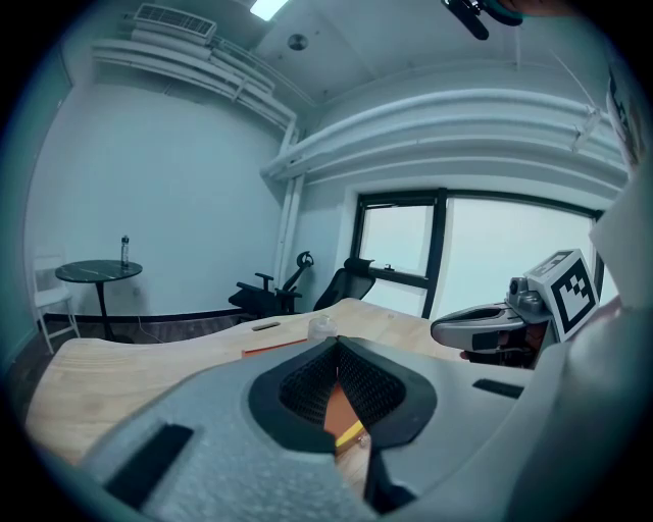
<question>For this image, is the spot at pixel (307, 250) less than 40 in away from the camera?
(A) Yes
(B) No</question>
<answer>B</answer>
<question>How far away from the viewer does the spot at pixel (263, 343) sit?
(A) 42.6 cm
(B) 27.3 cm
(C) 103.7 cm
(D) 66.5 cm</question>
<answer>A</answer>
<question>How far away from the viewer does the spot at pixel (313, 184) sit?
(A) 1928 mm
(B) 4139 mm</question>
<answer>A</answer>
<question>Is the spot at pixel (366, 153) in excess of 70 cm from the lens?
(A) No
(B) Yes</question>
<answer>B</answer>
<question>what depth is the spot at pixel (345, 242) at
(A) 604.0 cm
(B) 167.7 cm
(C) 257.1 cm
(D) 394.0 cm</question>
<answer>B</answer>
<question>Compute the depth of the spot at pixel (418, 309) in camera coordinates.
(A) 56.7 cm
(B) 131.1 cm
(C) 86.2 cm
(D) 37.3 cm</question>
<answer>B</answer>
